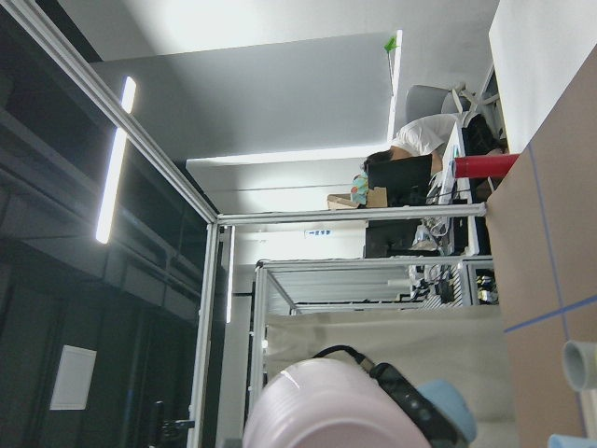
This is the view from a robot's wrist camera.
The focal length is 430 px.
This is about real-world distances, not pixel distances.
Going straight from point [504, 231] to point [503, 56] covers 0.6 meters.
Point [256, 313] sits 2.0 meters from the camera.
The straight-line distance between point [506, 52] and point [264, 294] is 1.4 meters.
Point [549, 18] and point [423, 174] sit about 1.1 meters from each other.
